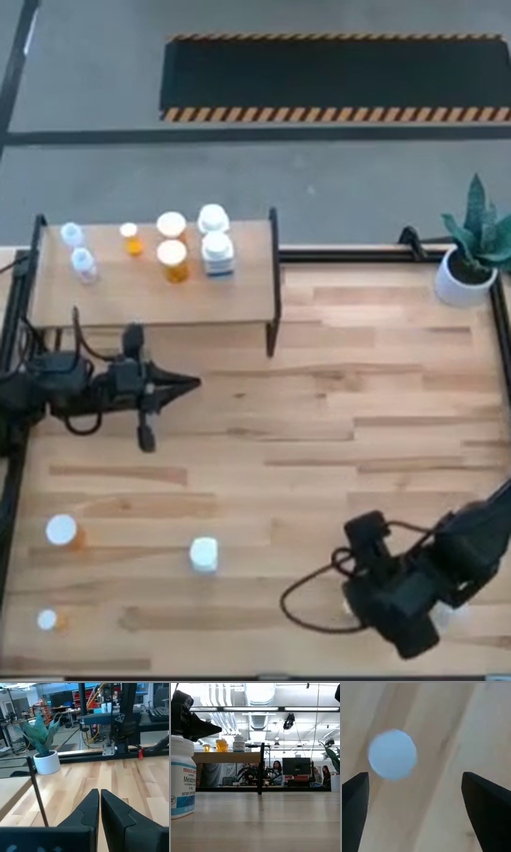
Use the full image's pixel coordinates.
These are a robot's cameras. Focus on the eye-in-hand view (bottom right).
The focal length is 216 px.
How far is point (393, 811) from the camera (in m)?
0.17
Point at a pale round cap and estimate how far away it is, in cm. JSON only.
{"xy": [393, 754], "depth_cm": 11.7}
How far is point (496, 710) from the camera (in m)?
0.18
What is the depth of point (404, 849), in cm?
17.3
